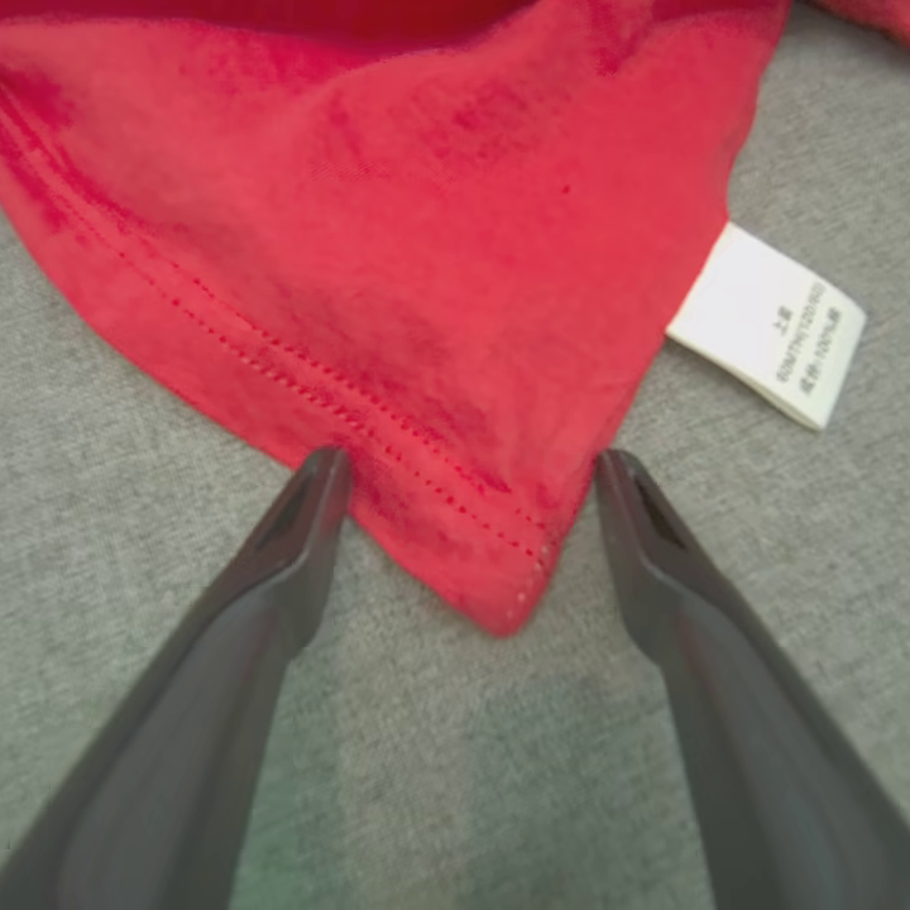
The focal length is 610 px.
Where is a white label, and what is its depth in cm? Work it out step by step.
Location: (769, 324)
Opposite edges: (697, 280), (847, 372)
Size in pixels = √((847 − 697)² + (372 − 280)²) = 176 px
Real size ≈ 3.1 cm
Depth = focal length × real size ÷ size in pixels = 610 × 3.1 ÷ 176 = 10.7 cm
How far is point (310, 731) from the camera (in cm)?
8.7
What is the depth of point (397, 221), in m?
0.11
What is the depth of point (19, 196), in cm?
11.4
